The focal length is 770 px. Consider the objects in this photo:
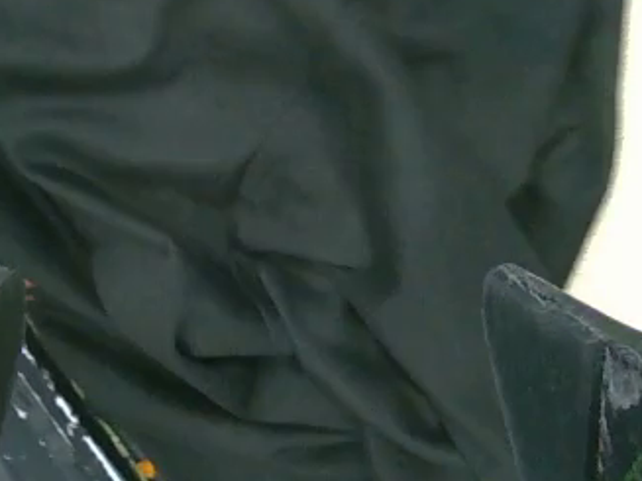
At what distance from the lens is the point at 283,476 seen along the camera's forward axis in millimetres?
272

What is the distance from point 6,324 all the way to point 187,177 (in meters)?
0.12

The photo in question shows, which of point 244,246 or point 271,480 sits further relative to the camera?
point 271,480

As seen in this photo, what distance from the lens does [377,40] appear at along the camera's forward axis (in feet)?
0.70

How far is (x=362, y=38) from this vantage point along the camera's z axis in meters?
0.21

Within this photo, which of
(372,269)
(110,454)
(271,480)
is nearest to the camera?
(372,269)

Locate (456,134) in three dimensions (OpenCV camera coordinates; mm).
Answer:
(38, -30, 223)

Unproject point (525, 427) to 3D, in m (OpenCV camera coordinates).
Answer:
(0.034, 0.031, 0.134)

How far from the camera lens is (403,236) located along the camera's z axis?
0.22 meters

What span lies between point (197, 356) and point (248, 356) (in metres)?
0.02

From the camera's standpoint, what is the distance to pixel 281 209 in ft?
0.79

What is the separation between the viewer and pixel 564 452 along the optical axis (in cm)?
11.7

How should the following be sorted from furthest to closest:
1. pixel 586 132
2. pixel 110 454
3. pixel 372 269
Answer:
1. pixel 110 454
2. pixel 586 132
3. pixel 372 269

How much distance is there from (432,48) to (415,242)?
0.07m

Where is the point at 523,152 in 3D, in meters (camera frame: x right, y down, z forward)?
(0.062, -0.028, 0.243)

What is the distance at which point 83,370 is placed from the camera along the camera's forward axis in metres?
0.27

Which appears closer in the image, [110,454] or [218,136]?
[218,136]

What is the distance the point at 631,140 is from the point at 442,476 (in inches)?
4.95

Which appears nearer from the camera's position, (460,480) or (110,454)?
(460,480)

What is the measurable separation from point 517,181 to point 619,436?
0.481 feet

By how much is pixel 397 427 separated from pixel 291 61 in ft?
0.37

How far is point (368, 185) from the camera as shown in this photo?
225 millimetres

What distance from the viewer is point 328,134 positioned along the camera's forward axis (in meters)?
0.23
